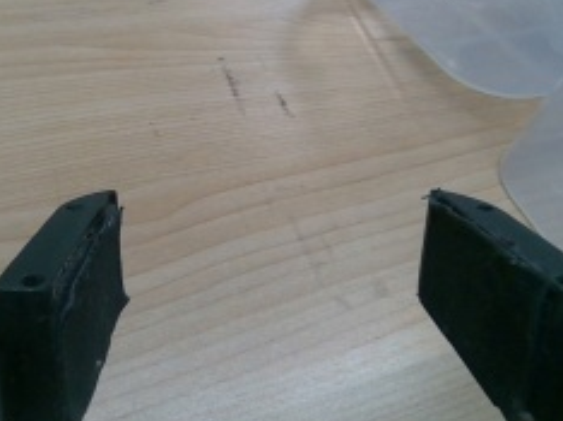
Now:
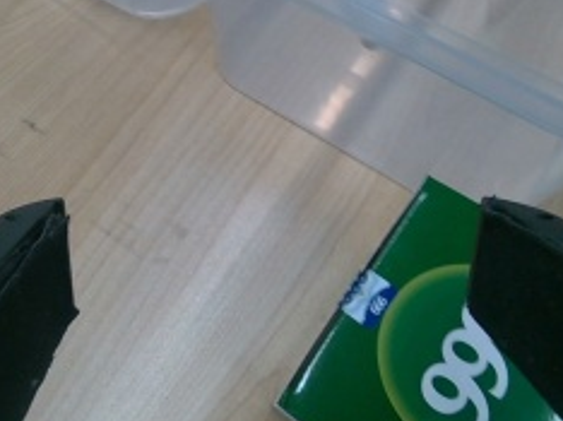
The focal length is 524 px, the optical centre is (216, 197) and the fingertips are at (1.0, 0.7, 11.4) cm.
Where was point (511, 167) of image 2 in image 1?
out of view
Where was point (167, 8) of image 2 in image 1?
[487, 87]
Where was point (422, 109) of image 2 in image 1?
out of view
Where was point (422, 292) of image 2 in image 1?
out of view
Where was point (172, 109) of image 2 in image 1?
[431, 173]
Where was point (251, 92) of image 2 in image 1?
[526, 210]
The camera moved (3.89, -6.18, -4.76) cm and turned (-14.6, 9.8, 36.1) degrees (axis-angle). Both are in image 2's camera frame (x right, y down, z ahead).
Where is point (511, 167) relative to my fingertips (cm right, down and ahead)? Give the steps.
In image 1: out of view, so can't triangulate
Depth by eye ≈ 21.9 cm
Right of the camera = (x − centre x) × depth / focal length = (511 − 216) × 21.9 / 524 = 12.3 cm
Down from the camera = (y − centre y) × depth / focal length = (167 − 197) × 21.9 / 524 = -1.3 cm
From the fingertips = (right, down, depth) − fingertips = (12.3, -1.3, 21.9) − (1.0, 0.7, 11.4) = (11.3, -2.0, 10.5) cm
Between the fingers? no
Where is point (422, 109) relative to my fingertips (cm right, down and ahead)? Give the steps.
In image 1: out of view, so can't triangulate
Depth by eye ≈ 21.0 cm
Right of the camera = (x − centre x) × depth / focal length = (422 − 216) × 21.0 / 524 = 8.3 cm
Down from the camera = (y − centre y) × depth / focal length = (109 − 197) × 21.0 / 524 = -3.5 cm
From the fingertips = (right, down, depth) − fingertips = (8.3, -3.5, 21.0) − (1.0, 0.7, 11.4) = (7.3, -4.2, 9.6) cm
Between the fingers? no
